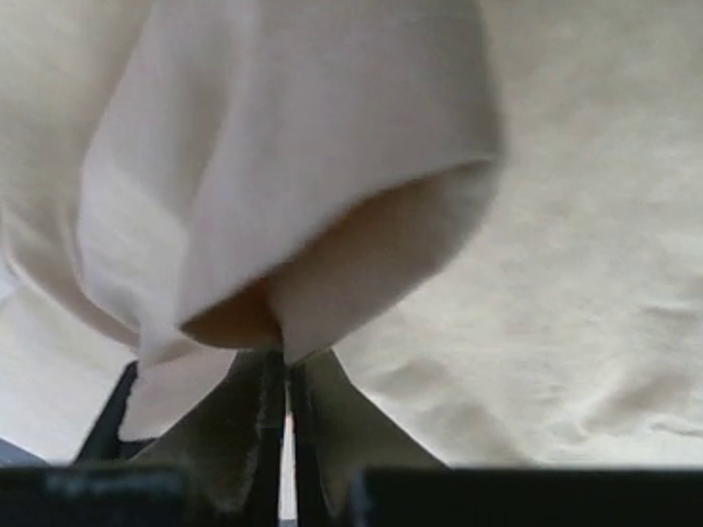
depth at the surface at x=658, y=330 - 20 cm
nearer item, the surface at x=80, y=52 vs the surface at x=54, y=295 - the surface at x=80, y=52
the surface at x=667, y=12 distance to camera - 13 cm
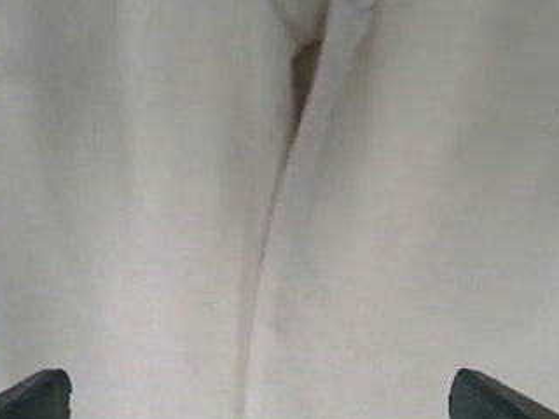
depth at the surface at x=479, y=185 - 19 cm
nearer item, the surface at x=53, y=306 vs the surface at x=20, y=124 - the surface at x=20, y=124
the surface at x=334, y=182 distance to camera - 19 cm
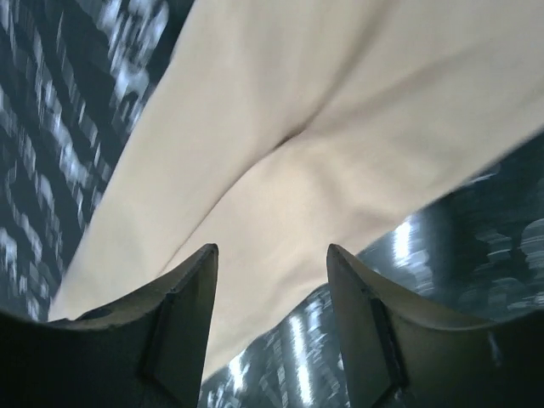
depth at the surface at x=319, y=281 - 30 cm
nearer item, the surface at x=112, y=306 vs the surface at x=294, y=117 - the surface at x=112, y=306
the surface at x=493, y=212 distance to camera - 23 cm
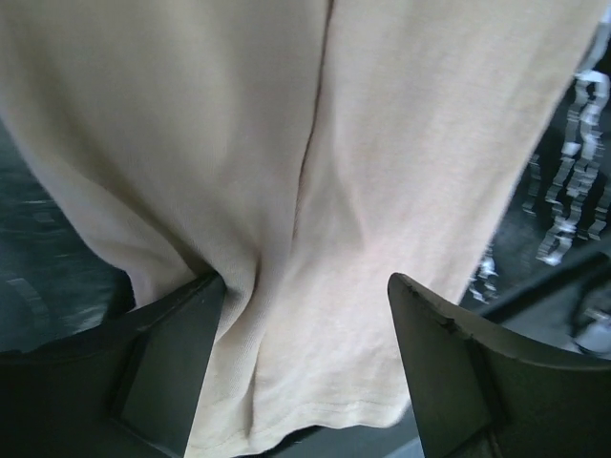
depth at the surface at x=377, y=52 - 12 cm
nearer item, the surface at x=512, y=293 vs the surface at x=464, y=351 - the surface at x=464, y=351
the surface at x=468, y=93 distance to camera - 15 cm
